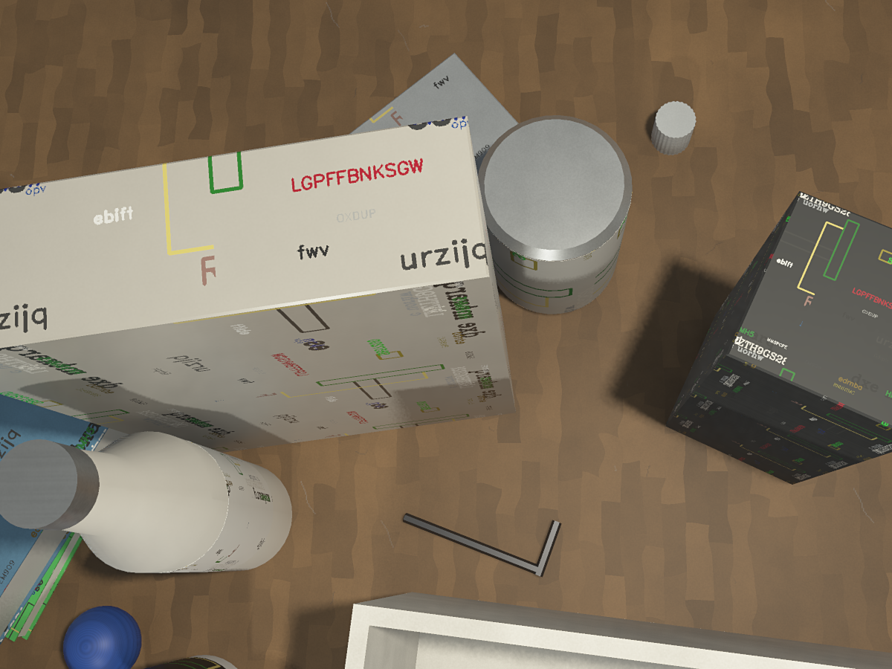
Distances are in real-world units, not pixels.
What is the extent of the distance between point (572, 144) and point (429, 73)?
131mm

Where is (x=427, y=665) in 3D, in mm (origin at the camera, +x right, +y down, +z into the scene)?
(-10, 176, 526)

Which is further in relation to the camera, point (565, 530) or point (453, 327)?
point (565, 530)

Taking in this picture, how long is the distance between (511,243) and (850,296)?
16.0 cm

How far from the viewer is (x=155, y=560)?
1.340 feet

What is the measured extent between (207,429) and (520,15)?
0.319 meters

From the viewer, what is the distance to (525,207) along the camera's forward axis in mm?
466

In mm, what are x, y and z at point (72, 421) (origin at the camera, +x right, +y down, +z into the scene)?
(-200, 47, 530)

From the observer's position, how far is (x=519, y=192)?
468mm

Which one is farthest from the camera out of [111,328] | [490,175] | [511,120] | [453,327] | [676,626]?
[511,120]

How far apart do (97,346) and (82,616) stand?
0.870ft

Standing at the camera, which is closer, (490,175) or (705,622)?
(490,175)

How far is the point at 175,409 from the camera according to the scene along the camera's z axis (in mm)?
428

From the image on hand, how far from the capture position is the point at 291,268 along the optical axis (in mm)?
299

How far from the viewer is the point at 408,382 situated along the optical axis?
17.04 inches

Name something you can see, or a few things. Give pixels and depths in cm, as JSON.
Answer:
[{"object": "bottle", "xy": [149, 502], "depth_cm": 38.7}, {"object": "box", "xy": [259, 292], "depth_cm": 29.8}]

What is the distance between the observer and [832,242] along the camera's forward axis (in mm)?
365

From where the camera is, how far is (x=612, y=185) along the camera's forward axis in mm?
464
